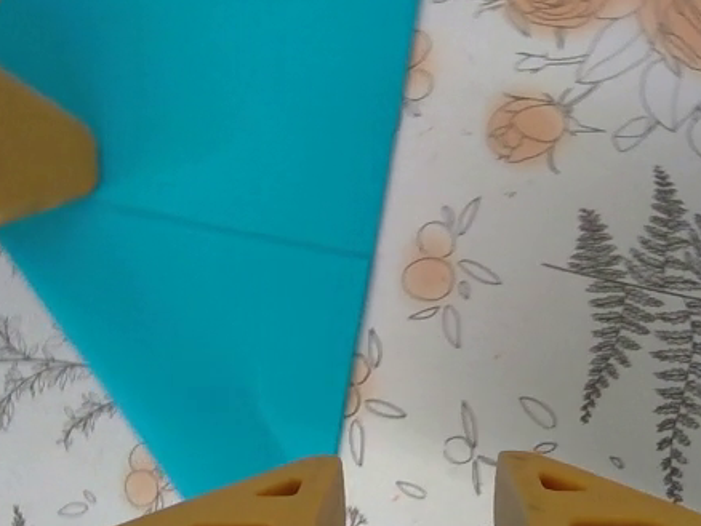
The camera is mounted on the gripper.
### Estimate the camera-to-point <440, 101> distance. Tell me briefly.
Its depth is about 16.1 centimetres.

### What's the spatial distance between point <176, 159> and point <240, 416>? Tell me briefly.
Around 6.6 centimetres, point to point.

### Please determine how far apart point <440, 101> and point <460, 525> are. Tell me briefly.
About 10.4 centimetres, straight-line.

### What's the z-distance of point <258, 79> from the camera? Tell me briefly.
Looks like 16.4 centimetres.

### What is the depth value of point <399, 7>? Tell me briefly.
It's 16.6 centimetres away.

